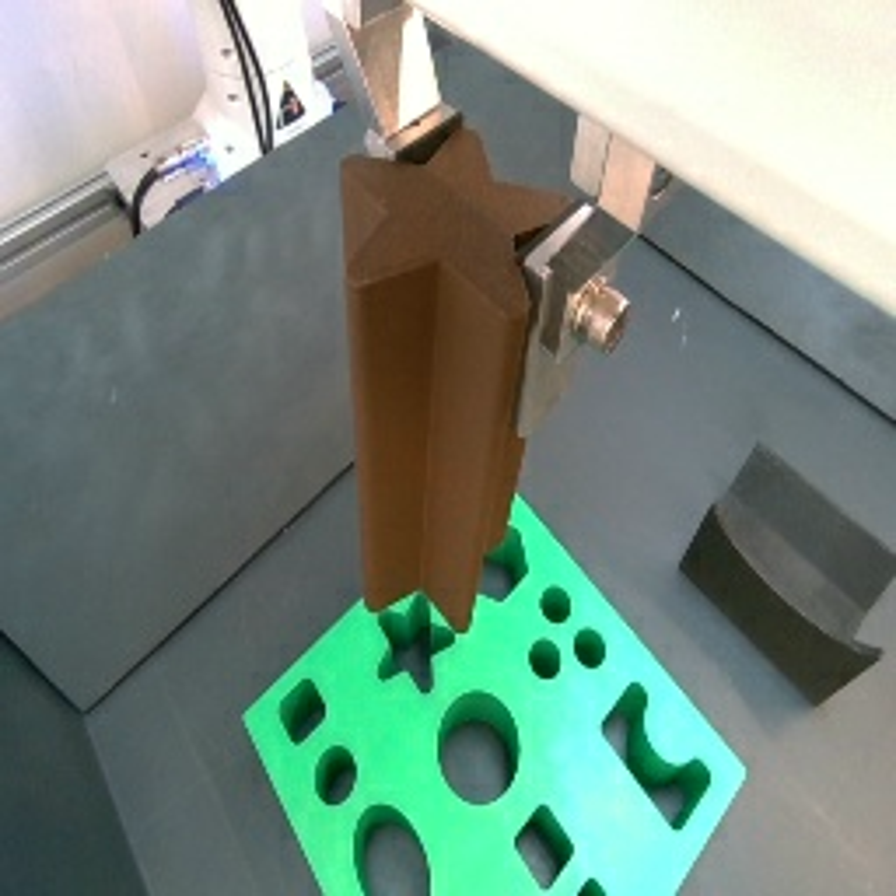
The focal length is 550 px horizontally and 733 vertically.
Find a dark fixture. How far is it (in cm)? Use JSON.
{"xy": [792, 561], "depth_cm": 45.0}
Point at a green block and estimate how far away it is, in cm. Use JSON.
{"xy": [351, 719], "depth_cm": 35.9}
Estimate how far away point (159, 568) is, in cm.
42.7
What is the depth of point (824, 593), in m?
0.43
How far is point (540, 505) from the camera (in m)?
0.49
